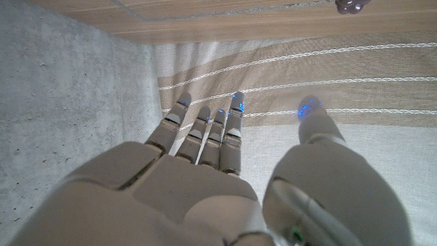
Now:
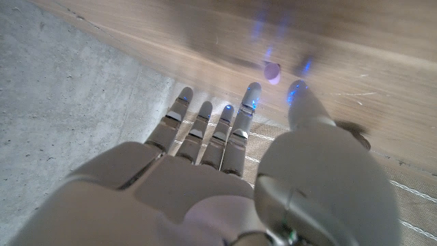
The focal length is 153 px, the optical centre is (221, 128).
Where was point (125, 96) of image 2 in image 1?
[111, 77]
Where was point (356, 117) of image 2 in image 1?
out of view
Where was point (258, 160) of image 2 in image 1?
[265, 87]
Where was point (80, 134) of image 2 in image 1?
[85, 128]
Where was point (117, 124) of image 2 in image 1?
[115, 109]
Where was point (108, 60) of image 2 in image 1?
[74, 37]
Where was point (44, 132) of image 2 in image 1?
[48, 133]
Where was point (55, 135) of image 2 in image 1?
[61, 134]
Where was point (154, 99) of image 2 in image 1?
[140, 74]
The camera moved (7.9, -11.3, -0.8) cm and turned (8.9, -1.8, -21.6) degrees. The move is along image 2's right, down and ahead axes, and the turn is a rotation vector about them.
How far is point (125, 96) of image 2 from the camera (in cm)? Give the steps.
Same point in image 1: (111, 77)
Lens distortion: small
With the camera's turn undone = (111, 77) rotated by (-8.9, 1.8, 21.6) degrees = (144, 70)
Disparity in y = 70 − 96 = -26 px
Pixels from centre = 70 − 128 = -58 px
Depth = (focal length × move down − pixels from centre × move ahead) / disparity = (153 × (-11.3) − (-58) × (-0.8)) / (-26) = (-1728.9 − 46.4) / (-26) = -1775.3 / (-26) = 68.3 cm
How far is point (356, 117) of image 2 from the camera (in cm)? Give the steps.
Same point in image 1: out of view, so can't triangulate
Depth by eye ≈ 17.3 cm
